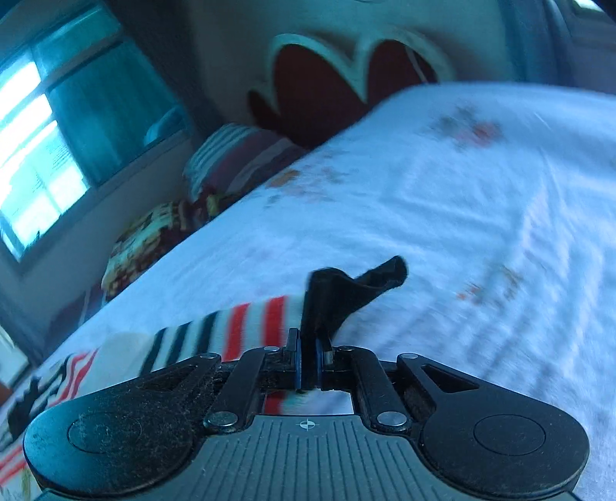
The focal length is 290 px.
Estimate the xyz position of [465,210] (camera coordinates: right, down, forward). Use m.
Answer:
(0.129, -0.047, 0.208)

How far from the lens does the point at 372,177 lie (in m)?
0.314

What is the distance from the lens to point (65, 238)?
4.312ft

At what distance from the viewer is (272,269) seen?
0.262 meters

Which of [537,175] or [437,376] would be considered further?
[537,175]

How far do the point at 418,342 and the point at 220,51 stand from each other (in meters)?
2.023

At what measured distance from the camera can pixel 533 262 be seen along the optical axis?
144 mm

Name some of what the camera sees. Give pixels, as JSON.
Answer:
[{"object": "striped sleeve", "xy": [231, 332]}]

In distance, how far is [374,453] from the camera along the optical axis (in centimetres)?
4.6

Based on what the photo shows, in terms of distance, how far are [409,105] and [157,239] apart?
105.8 cm

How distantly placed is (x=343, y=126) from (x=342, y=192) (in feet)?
3.117

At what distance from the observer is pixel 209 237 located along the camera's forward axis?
39.4cm

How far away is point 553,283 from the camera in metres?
0.127

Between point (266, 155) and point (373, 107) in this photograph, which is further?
point (266, 155)

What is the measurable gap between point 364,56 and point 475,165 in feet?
2.626

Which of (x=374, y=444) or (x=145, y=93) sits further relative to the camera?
(x=145, y=93)

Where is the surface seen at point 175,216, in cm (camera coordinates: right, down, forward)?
(-61.7, -23.1, 119.7)

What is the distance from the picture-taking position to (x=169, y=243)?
1.108m
